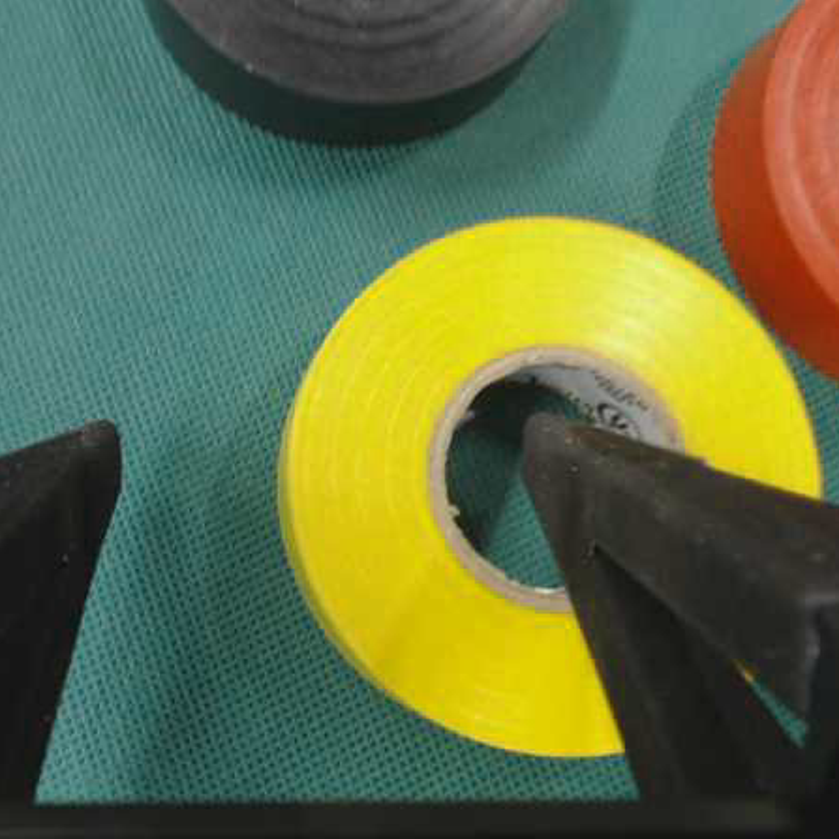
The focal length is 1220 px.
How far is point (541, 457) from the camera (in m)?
0.153
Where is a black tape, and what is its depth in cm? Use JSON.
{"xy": [321, 64], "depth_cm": 17.6}
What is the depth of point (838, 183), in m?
0.177
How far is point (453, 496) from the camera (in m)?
0.185
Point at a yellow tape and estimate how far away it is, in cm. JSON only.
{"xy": [584, 299], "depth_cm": 17.2}
